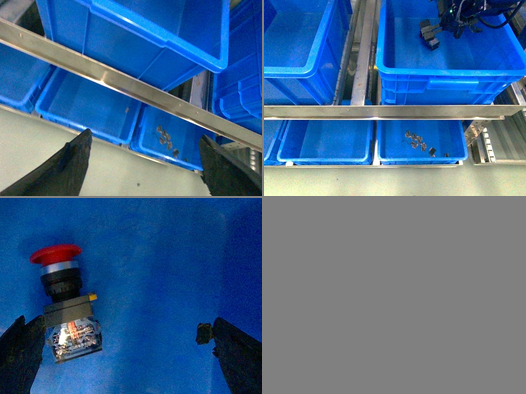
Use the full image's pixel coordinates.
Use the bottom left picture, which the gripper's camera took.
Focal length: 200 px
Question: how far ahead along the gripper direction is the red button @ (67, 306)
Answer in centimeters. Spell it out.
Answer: Three centimetres.

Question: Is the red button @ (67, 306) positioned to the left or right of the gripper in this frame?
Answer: Left.

